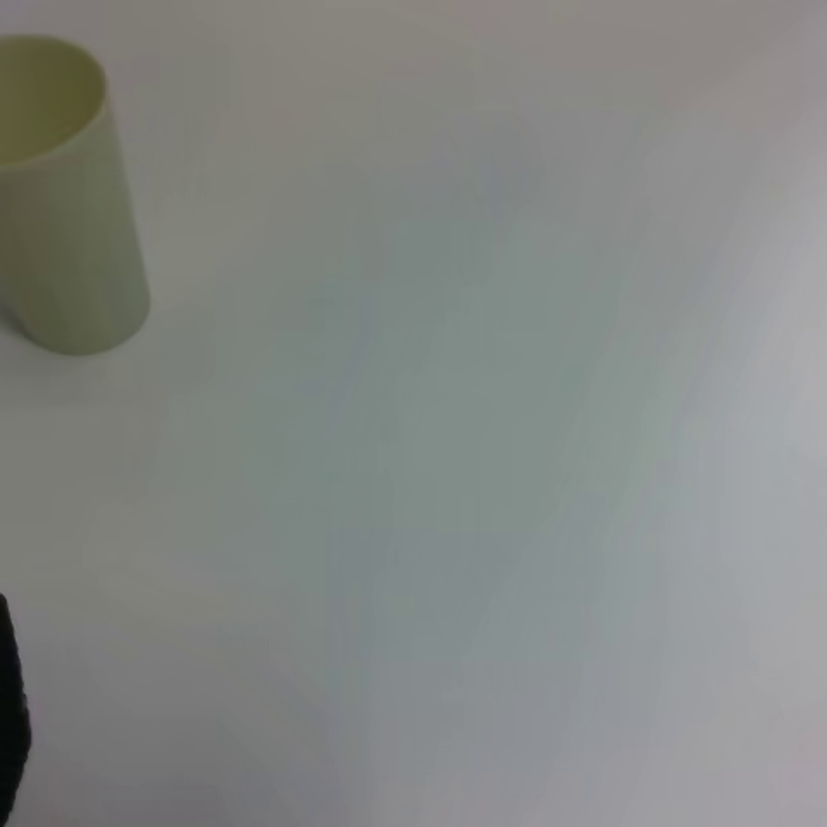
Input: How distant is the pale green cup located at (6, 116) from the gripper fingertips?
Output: Approximately 0.356 m
